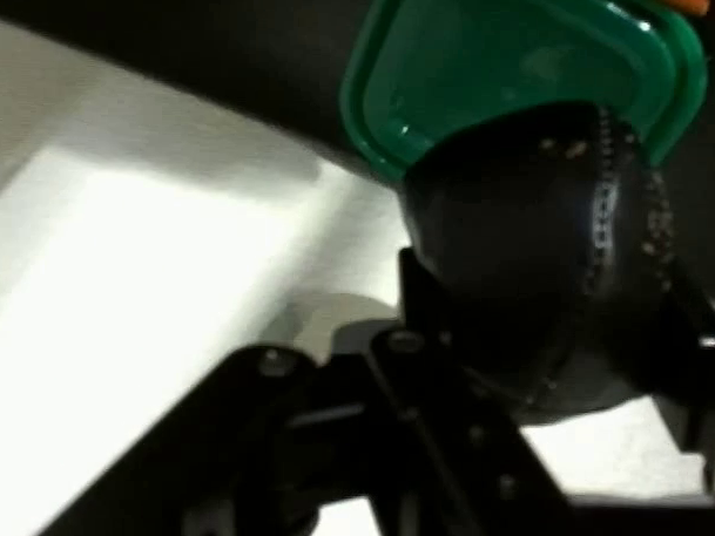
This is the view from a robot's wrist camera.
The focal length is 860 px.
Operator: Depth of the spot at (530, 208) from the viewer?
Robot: 147 mm.
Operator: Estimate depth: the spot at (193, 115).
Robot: 288 mm.
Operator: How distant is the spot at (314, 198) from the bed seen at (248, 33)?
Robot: Can't see any bed.
